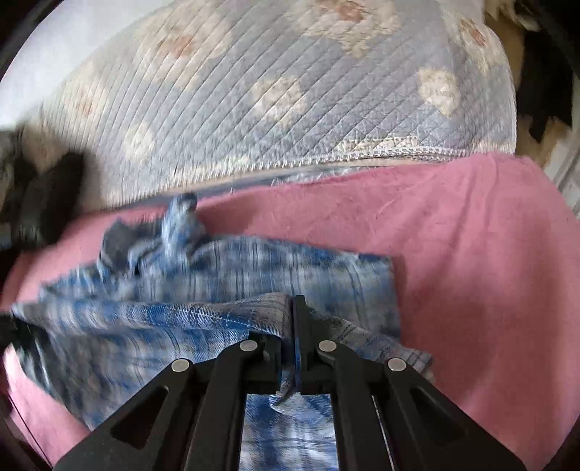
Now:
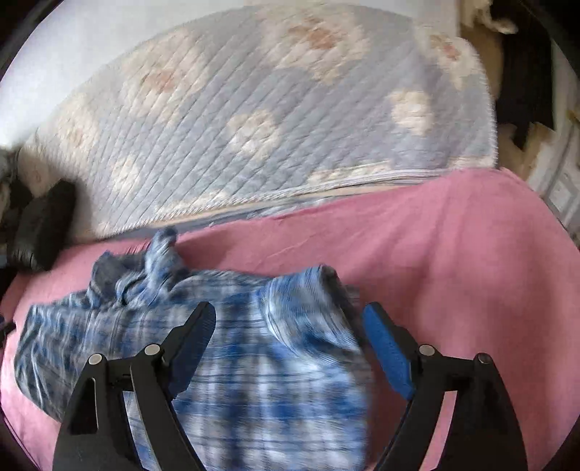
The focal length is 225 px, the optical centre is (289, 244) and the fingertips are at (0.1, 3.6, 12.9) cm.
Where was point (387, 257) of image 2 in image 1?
[415, 231]
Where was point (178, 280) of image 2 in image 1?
[200, 247]
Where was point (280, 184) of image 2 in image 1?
[305, 151]
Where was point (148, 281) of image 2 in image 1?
[165, 248]
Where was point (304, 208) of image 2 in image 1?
[332, 176]
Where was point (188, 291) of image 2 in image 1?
[211, 258]
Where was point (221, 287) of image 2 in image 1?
[248, 254]
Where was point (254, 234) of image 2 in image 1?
[280, 200]
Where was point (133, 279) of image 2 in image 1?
[148, 248]
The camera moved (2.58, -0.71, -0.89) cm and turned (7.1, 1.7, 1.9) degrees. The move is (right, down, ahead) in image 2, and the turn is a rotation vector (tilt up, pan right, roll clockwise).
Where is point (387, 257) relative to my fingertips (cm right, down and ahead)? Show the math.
In image 1: (415, 231)
Lens distortion: too large to triangulate
Depth ≈ 23.9 cm
Right of the camera ≈ 11.1 cm
Down from the camera ≈ 1.5 cm
Offset = (right, down, depth) - fingertips = (11.1, 1.5, 23.9) - (0.1, 3.6, 12.9) = (11.0, -2.1, 11.0) cm
If I closed now, would that point be between the fingertips? no
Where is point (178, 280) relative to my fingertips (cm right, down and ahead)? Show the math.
In image 1: (200, 247)
Lens distortion: too large to triangulate
Depth ≈ 24.5 cm
Right of the camera ≈ -13.4 cm
Down from the camera ≈ 4.4 cm
Offset = (right, down, depth) - fingertips = (-13.4, 4.4, 24.5) - (0.1, 3.6, 12.9) = (-13.5, 0.8, 11.6) cm
If I closed now, would that point be between the fingertips? no
